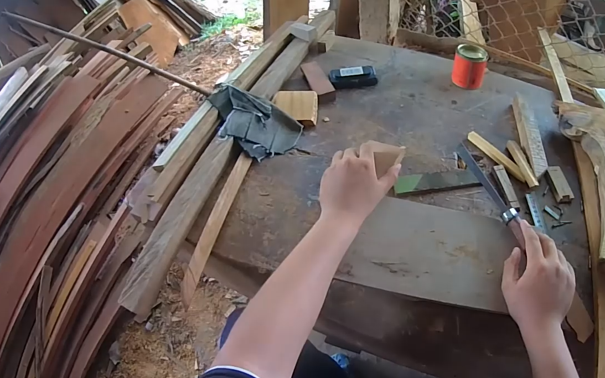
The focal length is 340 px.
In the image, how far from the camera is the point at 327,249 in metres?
0.423

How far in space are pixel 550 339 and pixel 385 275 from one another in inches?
9.48

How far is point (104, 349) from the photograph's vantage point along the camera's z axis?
117.8 centimetres

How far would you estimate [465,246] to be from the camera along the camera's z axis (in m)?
0.444

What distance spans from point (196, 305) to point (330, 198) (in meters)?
1.044

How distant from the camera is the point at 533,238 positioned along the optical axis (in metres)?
0.371

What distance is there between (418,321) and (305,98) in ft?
1.543

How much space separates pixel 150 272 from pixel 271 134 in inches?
13.21

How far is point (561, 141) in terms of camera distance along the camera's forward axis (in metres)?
0.560

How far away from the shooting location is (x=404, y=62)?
776 millimetres

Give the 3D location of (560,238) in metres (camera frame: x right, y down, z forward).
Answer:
(0.417, 0.084, 0.437)

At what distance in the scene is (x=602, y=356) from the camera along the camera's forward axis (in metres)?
0.293

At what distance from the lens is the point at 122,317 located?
1231mm

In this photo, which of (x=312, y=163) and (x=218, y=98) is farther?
(x=218, y=98)

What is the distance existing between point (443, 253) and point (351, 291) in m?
0.143

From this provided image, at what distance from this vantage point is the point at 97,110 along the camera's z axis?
154.0 centimetres

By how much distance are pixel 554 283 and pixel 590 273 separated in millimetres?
164

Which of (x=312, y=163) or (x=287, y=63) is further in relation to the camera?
(x=287, y=63)

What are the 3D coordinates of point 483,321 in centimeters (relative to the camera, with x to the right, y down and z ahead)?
(24.6, 18.9, 40.2)

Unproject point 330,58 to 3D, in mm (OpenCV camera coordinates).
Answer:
(62, -328, 814)
